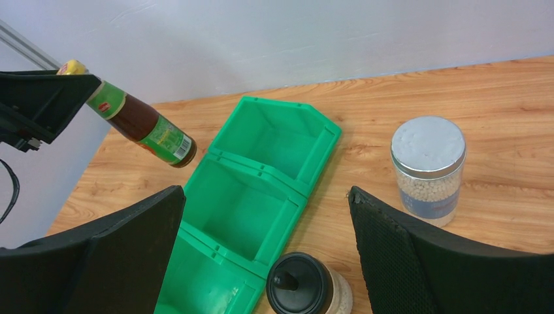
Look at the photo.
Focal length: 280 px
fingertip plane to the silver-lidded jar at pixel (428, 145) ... 7.8 centimeters
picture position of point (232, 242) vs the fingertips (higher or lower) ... lower
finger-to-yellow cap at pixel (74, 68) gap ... 28.0 centimeters
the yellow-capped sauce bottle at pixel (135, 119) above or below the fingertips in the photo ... above
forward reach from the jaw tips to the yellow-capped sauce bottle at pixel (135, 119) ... 17.6 centimeters
